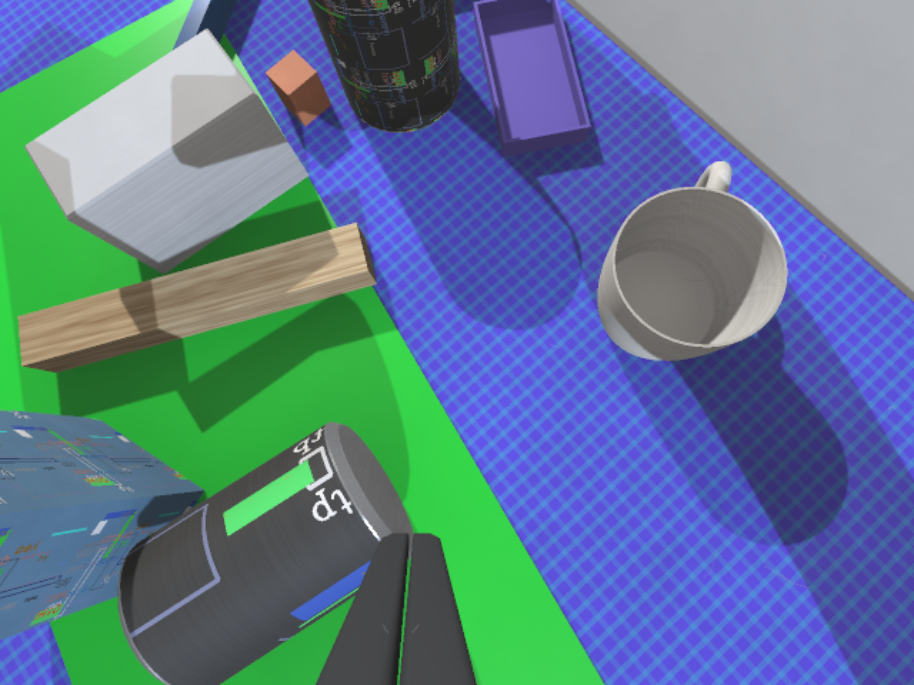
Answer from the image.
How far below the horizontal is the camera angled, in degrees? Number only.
77
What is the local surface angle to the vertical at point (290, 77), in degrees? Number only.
90
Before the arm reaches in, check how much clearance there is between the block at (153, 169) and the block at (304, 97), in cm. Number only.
1.5
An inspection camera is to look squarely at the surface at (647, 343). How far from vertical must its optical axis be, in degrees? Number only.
88
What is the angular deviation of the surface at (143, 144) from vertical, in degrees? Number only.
90
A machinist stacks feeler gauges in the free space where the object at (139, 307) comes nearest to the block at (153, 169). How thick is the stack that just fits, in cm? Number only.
1.3
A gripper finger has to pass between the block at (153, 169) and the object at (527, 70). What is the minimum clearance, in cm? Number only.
12.1
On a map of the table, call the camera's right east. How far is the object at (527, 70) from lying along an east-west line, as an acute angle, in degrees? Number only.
80
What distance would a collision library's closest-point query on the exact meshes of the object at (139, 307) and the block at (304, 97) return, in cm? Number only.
8.9
